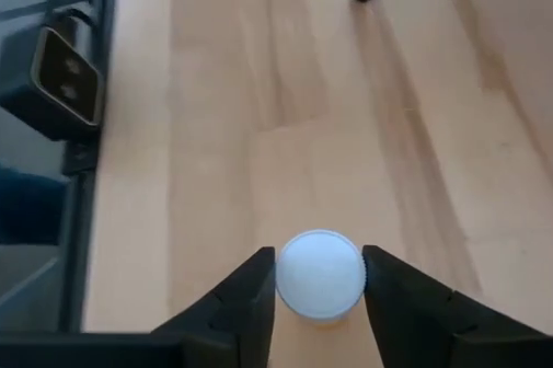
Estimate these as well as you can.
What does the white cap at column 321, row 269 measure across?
1.0 in
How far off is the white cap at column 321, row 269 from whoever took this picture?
3.9 in
